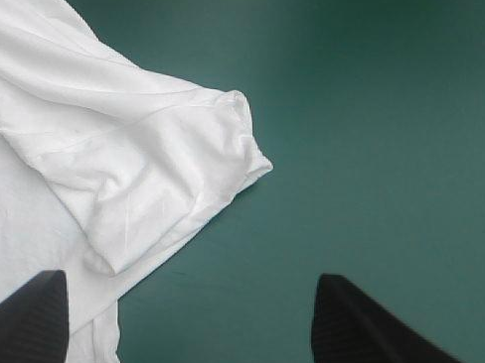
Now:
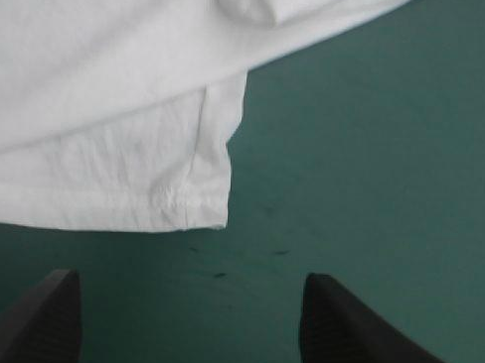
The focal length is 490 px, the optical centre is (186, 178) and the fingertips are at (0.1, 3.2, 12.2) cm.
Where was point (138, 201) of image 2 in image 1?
out of view
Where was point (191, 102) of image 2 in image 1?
[85, 332]
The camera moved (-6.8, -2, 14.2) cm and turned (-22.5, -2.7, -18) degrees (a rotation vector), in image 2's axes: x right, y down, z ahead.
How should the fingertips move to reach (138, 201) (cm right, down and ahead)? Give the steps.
In image 1: out of view, so can't triangulate
Depth ≈ 23.4 cm
Right of the camera = (x - centre x) · depth / focal length = (138 - 186) · 23.4 / 490 = -2.3 cm
Down from the camera = (y - centre y) · depth / focal length = (201 - 178) · 23.4 / 490 = 1.1 cm
From the fingertips = (right, down, depth) - fingertips = (-2.3, 1.1, 23.4) - (0.1, 3.2, 12.2) = (-2.4, -2.1, 11.2) cm
Between the fingers? no
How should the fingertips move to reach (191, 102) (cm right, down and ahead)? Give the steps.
In image 1: (85, 332)
Lens distortion: small
Without the rotation = (85, 332) rotated by (22.5, 2.7, 18) degrees = (100, 104)
Disparity in x = 100 - 191 = -91 px
Pixels from centre = 100 - 186 = -86 px
Depth = (focal length · move right - pixels from centre · move ahead) / disparity = (490 · (-6.8) - (-86) · 14.2) / (-91) = (-3332 - (-1221.2)) / (-91) = -2110.8 / (-91) = 23.2 cm
Right of the camera = (x - centre x) · depth / focal length = (191 - 186) · 23.2 / 490 = 0.2 cm
Down from the camera = (y - centre y) · depth / focal length = (102 - 178) · 23.2 / 490 = -3.6 cm
From the fingertips = (right, down, depth) - fingertips = (0.2, -3.6, 23.2) - (0.1, 3.2, 12.2) = (0.1, -6.8, 11.0) cm
Between the fingers? no
